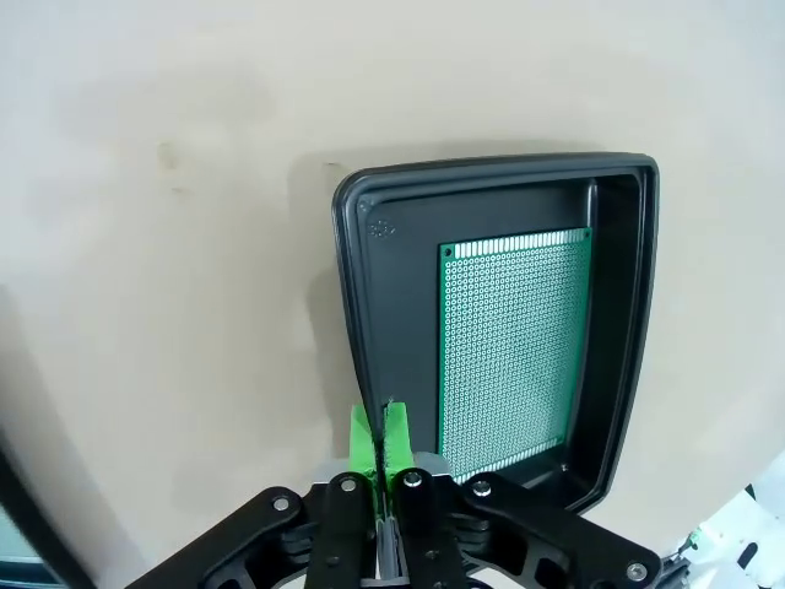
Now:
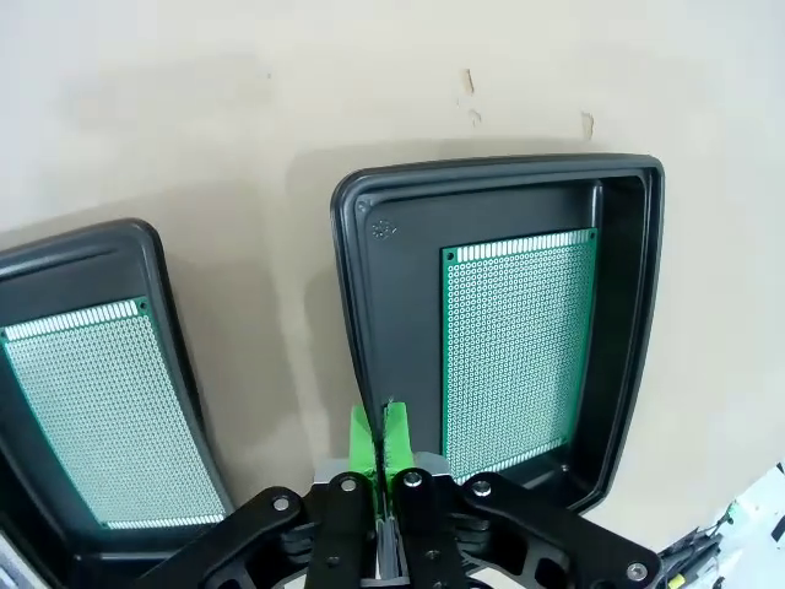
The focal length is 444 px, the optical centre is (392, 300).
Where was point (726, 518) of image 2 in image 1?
[689, 544]
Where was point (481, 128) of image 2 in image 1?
[191, 207]
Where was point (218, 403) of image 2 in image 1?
[26, 469]
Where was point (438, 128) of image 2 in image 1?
[144, 215]
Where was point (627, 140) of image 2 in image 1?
hidden
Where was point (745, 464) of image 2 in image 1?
[678, 512]
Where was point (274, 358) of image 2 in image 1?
[53, 436]
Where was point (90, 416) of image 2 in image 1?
out of view
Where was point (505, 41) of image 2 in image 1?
[214, 99]
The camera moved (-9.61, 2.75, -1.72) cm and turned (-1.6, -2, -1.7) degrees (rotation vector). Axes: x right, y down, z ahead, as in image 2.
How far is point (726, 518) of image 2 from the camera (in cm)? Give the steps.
Same point in image 1: (689, 544)
Lens distortion: too large to triangulate
Estimated depth ≈ 62.4 cm
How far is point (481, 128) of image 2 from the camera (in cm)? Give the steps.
Same point in image 1: (191, 207)
Lens distortion: too large to triangulate
Estimated depth ≈ 15.7 cm
